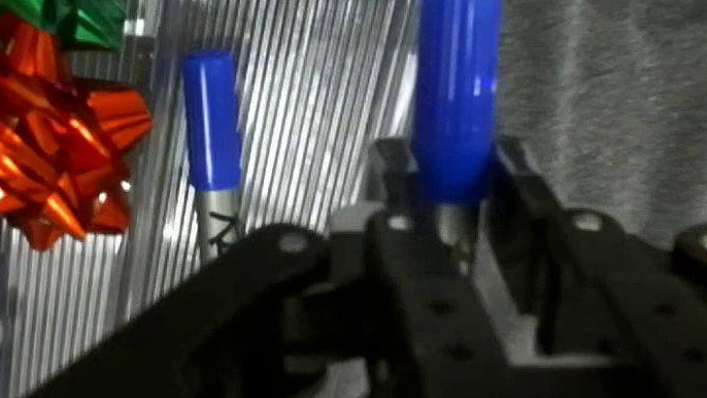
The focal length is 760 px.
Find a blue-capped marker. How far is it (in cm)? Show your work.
Position in the image: (458, 93)
Edges: (413, 122), (494, 127)
Span in the image = sqrt((494 - 413)^2 + (127 - 122)^2) = 81 px
Physical span: about 1.7 cm
Distance from the camera = focal length * physical span / span in the image = 760 * 1.7 / 81 = 16.0 cm
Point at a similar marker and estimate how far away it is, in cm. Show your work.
Position in the image: (212, 120)
Edges: (187, 157), (242, 153)
Span in the image = sqrt((242 - 187)^2 + (157 - 153)^2) = 55 px
Physical span: about 1.8 cm
Distance from the camera = focal length * physical span / span in the image = 760 * 1.8 / 55 = 24.9 cm
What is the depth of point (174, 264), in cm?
26.3
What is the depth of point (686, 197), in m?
0.271
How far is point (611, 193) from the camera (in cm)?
27.1
